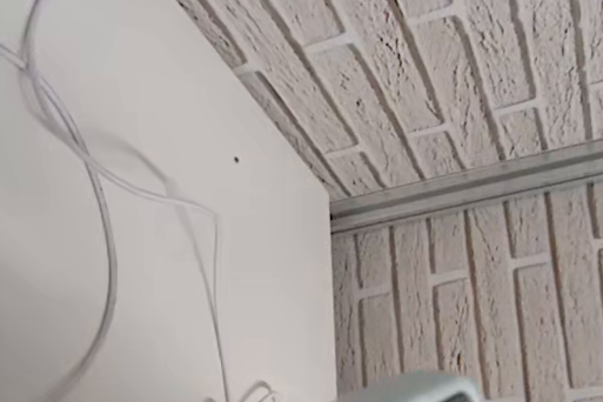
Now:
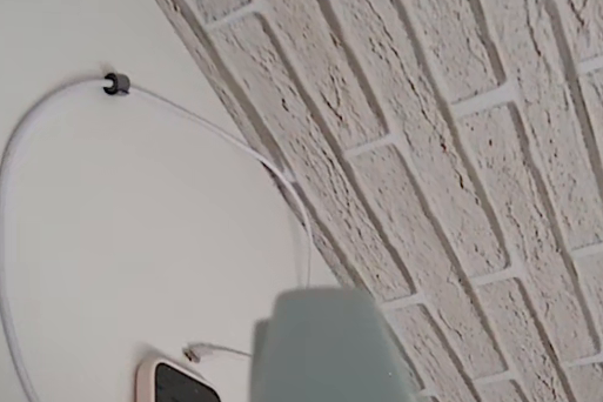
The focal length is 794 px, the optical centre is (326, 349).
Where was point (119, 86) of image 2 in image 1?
out of view
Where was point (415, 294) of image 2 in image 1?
out of view
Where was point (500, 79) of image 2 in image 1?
out of view
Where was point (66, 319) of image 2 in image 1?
out of view
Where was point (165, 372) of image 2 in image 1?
out of view
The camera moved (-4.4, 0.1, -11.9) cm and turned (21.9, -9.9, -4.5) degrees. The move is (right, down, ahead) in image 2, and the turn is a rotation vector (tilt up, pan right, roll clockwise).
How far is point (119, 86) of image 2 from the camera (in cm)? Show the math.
In image 1: out of view, so can't triangulate
Depth by eye ≈ 48.0 cm
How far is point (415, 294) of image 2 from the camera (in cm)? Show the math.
In image 1: out of view, so can't triangulate
Depth by eye ≈ 74.4 cm
